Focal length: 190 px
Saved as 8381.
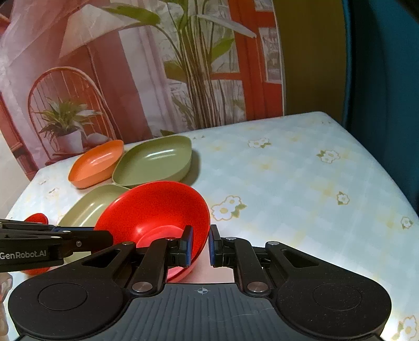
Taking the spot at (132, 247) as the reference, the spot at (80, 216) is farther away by 8.4 in.
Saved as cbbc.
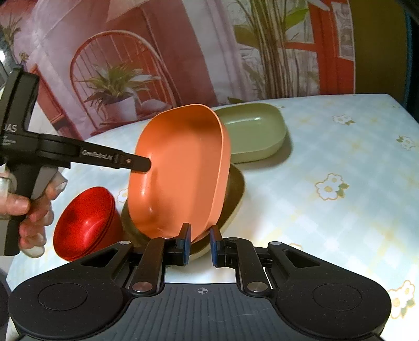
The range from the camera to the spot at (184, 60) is 17.8 in.
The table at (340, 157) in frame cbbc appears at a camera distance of 9.0 in.
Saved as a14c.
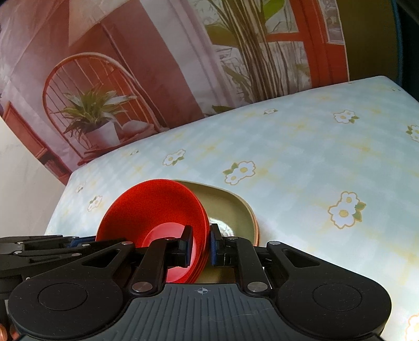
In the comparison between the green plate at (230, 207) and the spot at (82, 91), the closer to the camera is the green plate at (230, 207).
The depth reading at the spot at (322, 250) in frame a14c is 6.1 in.
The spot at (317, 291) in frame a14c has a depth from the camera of 1.9 in.
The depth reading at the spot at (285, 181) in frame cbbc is 9.4 in.
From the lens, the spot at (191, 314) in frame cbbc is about 1.9 in away.
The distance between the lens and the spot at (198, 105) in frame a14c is 18.9 in.
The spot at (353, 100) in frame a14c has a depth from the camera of 10.2 in.
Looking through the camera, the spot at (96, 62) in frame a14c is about 15.1 in away.
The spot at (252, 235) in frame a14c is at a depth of 6.3 in.
